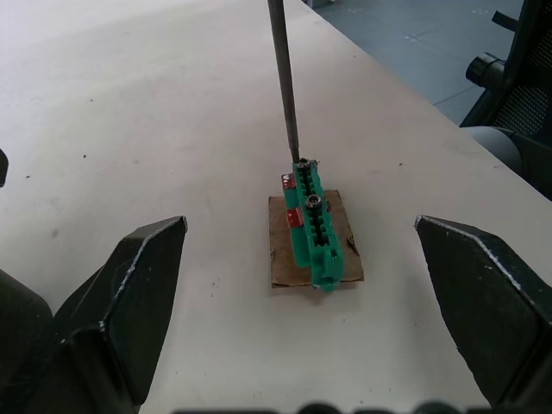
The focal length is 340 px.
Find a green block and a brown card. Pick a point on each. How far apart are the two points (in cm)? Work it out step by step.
Green block: pixel (316, 249), depth ≈ 9.3 cm
Brown card: pixel (286, 275), depth ≈ 10.7 cm
Gap across the image ≈ 1.3 cm
Depth gap = 10.7 − 9.3 = 1.4 cm
Distance = √(gap across the image² + depth gap²) = √(1.3² + 1.4²) = 1.9 cm
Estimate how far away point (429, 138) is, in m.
0.14
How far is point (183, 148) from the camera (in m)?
0.16
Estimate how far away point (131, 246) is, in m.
0.07
